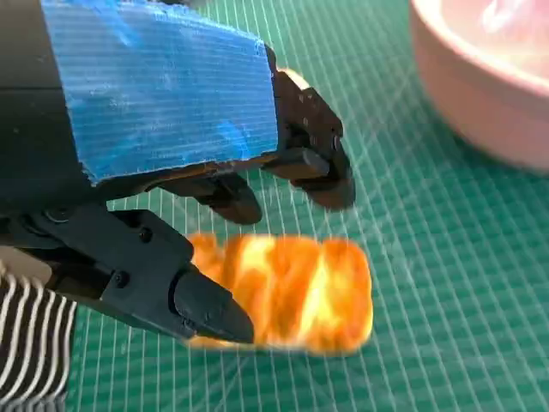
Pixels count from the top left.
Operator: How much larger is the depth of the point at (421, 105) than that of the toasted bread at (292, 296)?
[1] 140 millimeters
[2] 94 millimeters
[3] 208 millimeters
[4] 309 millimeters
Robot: 2
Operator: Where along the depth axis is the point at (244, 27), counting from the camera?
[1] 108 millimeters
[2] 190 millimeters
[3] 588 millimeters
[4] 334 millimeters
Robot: 4
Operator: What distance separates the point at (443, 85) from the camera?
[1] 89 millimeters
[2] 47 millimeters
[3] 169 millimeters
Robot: 3
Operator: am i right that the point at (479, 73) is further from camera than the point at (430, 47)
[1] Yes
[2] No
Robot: 2
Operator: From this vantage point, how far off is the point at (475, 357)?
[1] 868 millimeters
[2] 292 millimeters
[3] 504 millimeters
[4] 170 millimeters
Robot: 4
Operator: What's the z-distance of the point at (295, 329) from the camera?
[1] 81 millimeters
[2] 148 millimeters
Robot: 2
